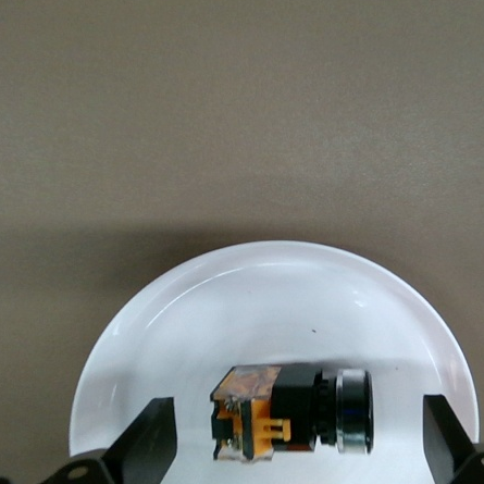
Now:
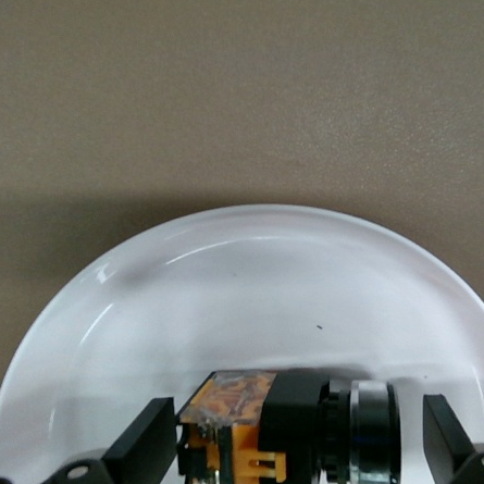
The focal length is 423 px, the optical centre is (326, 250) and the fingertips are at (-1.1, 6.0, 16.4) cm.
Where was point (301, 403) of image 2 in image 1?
[300, 385]
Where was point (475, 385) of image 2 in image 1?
[435, 374]
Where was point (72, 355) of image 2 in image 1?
[129, 354]
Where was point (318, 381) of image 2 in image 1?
[313, 371]
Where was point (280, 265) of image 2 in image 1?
[283, 285]
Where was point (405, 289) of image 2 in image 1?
[378, 301]
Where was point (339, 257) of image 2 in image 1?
[329, 278]
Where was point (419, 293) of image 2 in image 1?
[388, 303]
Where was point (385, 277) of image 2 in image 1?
[363, 293]
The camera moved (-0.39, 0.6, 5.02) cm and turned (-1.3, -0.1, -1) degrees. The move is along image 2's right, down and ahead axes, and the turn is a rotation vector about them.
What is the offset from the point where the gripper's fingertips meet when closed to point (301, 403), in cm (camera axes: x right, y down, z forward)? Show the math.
Match in image 1: (300, 385)
Lens distortion: small
Without the rotation = (300, 385) rotated by (1.3, 0.1, 1) degrees = (299, 374)
Disparity in y = 374 - 403 = -29 px
Pixels from centre = 374 - 250 = 124 px
Depth = (focal length · move down - pixels from centre · move ahead) / disparity = (423 · 0.6 - 124 · 5.02) / (-29) = (253.8 - 622.48) / (-29) = -368.68 / (-29) = 12.7 cm
Right of the camera = (x - centre x) · depth / focal length = (301 - 326) · 12.7 / 423 = -0.8 cm
Down from the camera = (y - centre y) · depth / focal length = (403 - 250) · 12.7 / 423 = 4.6 cm
From the fingertips = (right, down, depth) - fingertips = (-0.8, 4.6, 12.7) - (-1.1, 6.0, 16.4) = (0.3, -1.4, -3.7) cm
Between the fingers? maybe
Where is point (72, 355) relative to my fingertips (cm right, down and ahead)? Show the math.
Match in image 1: (129, 354)
Lens distortion: small
Without the rotation = (129, 354) rotated by (1.3, 0.1, 1) degrees = (129, 340)
Disparity in x = 129 - 72 = 57 px
Pixels from centre = 129 - 326 = -197 px
Depth = (focal length · move right - pixels from centre · move ahead) / disparity = (423 · (-0.39) - (-197) · 5.02) / 57 = (-164.97 - (-988.94)) / 57 = 823.97 / 57 = 14.5 cm
Right of the camera = (x - centre x) · depth / focal length = (72 - 326) · 14.5 / 423 = -8.7 cm
Down from the camera = (y - centre y) · depth / focal length = (355 - 250) · 14.5 / 423 = 3.6 cm
From the fingertips = (right, down, depth) - fingertips = (-8.7, 3.6, 14.5) - (-1.1, 6.0, 16.4) = (-7.6, -2.4, -1.9) cm
Between the fingers? no
